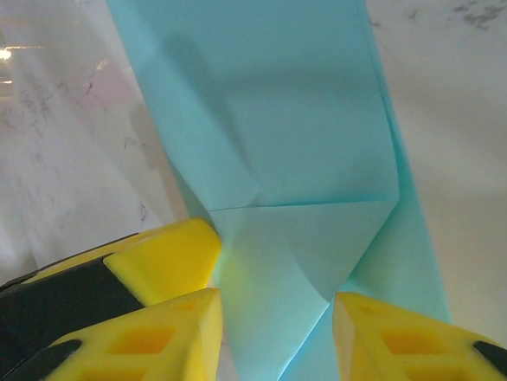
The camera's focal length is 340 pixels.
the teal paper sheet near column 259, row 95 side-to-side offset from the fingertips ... left: 6 mm
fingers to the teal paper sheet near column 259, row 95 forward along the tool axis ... 27 mm
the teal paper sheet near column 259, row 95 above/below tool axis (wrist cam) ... up: 52 mm
